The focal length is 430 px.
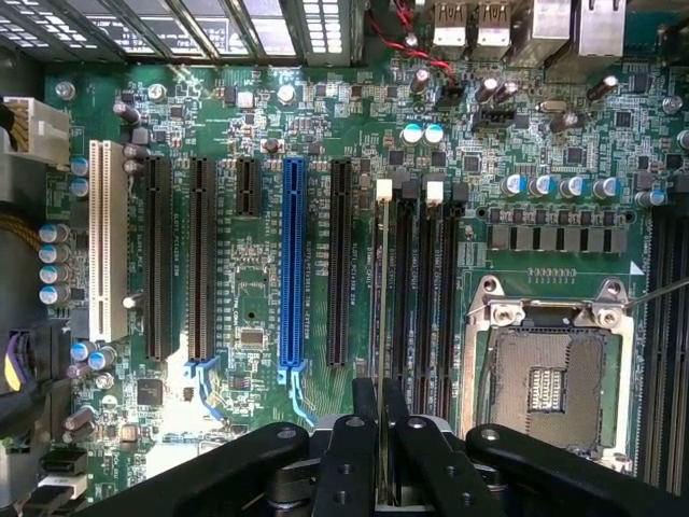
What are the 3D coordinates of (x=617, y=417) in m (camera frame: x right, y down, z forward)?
(0.125, 0.070, 0.192)

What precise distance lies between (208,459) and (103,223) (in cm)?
13.0

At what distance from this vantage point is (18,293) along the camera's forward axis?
0.185 metres

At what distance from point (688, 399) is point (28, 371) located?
27.9 centimetres

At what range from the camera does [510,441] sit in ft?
0.324

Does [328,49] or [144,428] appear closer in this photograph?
[328,49]

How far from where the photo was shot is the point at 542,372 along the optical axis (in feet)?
0.625

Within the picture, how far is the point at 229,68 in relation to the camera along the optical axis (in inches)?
7.42

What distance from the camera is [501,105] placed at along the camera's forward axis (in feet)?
0.611

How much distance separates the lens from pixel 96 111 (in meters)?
0.190

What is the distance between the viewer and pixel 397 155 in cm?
18.8

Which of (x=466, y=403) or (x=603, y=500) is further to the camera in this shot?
(x=466, y=403)

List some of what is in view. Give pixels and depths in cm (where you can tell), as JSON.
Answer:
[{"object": "empty CPU socket", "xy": [550, 378], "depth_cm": 19.1}, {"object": "ram", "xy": [383, 324]}, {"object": "motherboard", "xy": [257, 324], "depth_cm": 19.4}]

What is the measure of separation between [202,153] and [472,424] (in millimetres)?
174

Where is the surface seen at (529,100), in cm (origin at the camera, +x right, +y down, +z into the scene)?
(8.2, -7.2, 18.7)

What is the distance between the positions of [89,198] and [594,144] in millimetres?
221

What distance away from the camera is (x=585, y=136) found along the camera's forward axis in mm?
187
